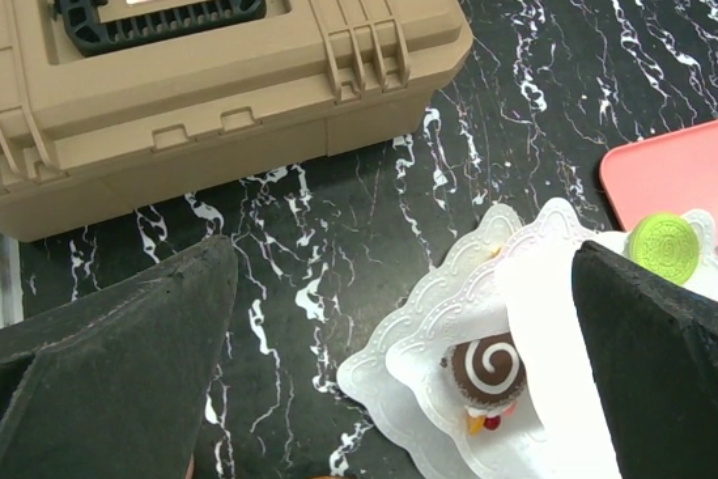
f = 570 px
The lateral correction needed for the green toy cookie at pixel (662, 245) is to the right.
The tan case at pixel (34, 139) is positioned to the gripper's left.
The along-axis distance from the fingertips to the green toy cookie at pixel (662, 245) works out to 9.7 cm.
The remaining forward travel before the fingers are even with the tan case at pixel (34, 139) is 17.1 cm.
